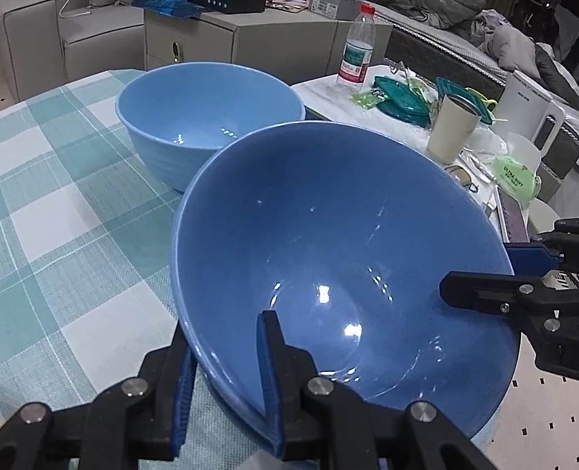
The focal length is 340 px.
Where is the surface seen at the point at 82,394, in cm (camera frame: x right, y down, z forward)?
(-13.0, 10.6, 17.3)

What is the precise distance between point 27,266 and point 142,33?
1073 mm

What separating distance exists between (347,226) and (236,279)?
0.267 feet

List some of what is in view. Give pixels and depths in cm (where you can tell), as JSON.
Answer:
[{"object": "large dark blue bowl", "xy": [341, 254], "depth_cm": 20.7}, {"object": "white kettle", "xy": [530, 115]}, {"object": "light blue bowl", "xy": [208, 115], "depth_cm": 34.0}]

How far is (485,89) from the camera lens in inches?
46.27

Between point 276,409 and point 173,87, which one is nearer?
point 276,409

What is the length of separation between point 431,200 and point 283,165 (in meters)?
0.09

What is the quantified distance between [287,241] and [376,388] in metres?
0.10

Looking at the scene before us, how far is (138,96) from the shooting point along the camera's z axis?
27.8 centimetres

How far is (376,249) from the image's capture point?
0.676 feet

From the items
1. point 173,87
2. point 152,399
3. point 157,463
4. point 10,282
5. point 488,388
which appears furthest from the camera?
point 173,87

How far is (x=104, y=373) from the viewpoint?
18.7cm

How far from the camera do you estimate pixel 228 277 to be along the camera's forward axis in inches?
5.98

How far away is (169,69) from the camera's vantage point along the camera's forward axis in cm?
30.3

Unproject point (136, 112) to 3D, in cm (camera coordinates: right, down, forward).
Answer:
(-13.8, -11.5, 27.5)

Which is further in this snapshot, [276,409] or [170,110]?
[170,110]

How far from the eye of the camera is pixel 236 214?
16.1 centimetres

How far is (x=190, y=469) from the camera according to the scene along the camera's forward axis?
0.16 m
